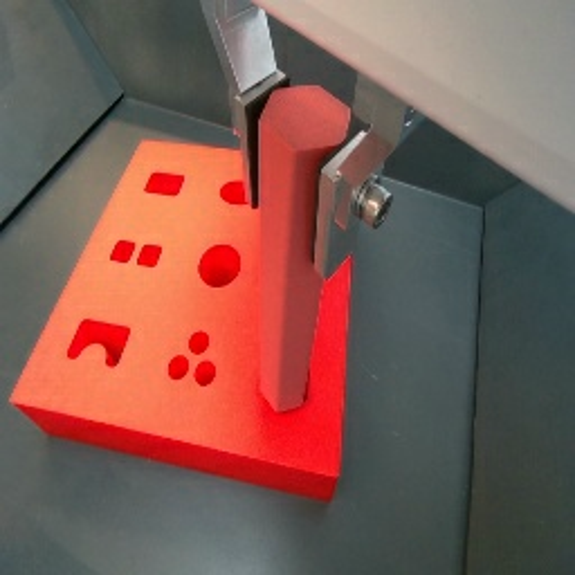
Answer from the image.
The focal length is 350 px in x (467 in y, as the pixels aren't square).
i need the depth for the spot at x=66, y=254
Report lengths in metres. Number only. 0.369
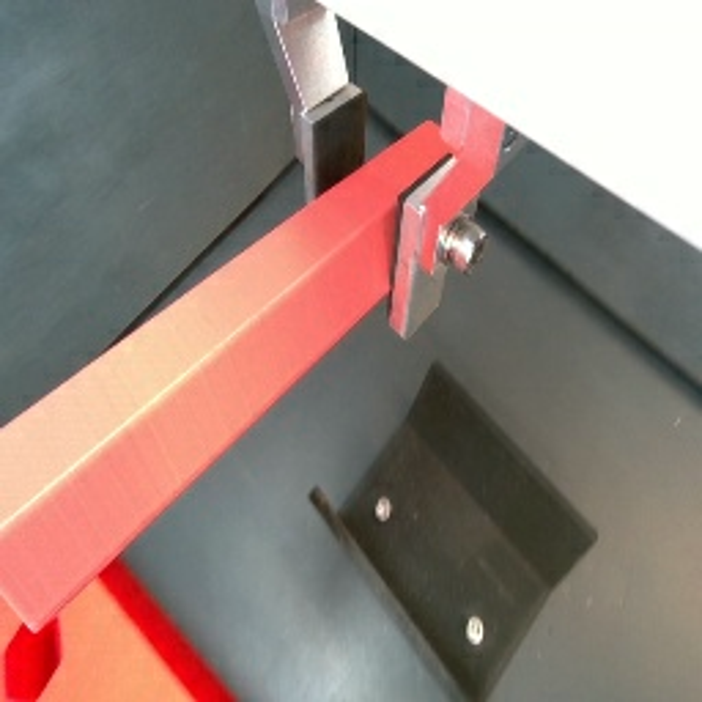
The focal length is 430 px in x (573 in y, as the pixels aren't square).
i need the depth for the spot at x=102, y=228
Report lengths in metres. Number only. 0.341
